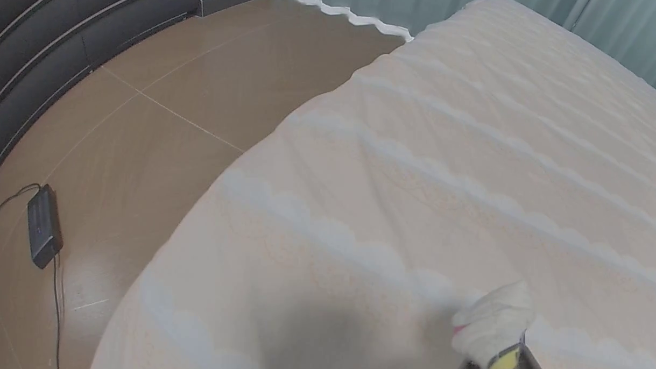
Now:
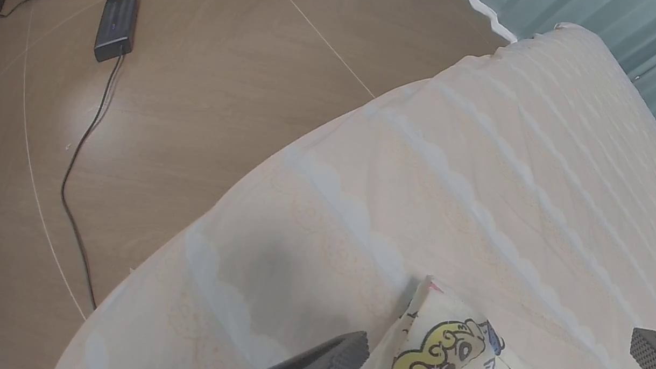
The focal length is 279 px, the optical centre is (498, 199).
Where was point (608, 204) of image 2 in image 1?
[582, 207]
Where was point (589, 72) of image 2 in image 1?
[504, 38]
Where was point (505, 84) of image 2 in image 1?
[342, 113]
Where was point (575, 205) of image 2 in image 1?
[512, 255]
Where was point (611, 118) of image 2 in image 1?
[552, 78]
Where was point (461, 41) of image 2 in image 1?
hidden
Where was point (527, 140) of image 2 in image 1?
[384, 188]
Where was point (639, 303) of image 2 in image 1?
out of view
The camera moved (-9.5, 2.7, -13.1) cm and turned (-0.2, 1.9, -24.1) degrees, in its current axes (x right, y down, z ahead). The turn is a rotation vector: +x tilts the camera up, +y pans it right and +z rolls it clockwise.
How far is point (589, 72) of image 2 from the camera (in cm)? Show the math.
Match in image 1: (504, 38)
Lens distortion: too large to triangulate
Depth by eye ≈ 60.7 cm
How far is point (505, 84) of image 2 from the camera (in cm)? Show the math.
Match in image 1: (342, 113)
Lens distortion: too large to triangulate
Depth by eye ≈ 31.6 cm
